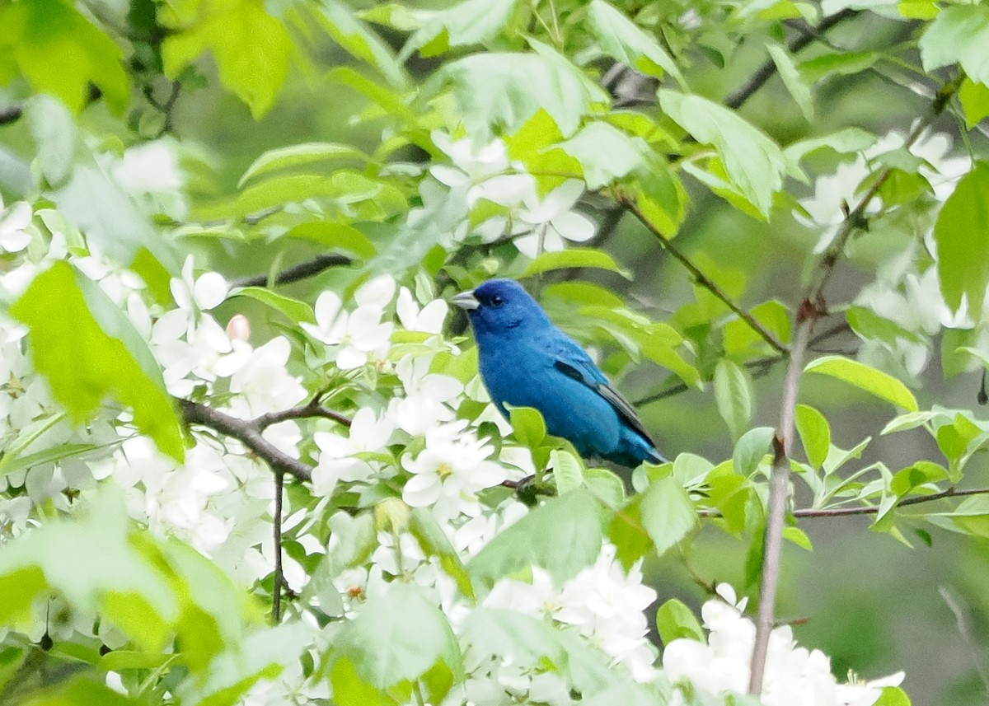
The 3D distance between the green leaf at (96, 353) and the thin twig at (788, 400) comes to 404 mm.
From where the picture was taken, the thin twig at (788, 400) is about 976 mm away.
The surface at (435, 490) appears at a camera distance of 886 mm.
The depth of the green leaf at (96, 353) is 693 mm.
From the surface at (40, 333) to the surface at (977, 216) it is 496 mm.
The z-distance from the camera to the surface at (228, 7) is 787 mm.
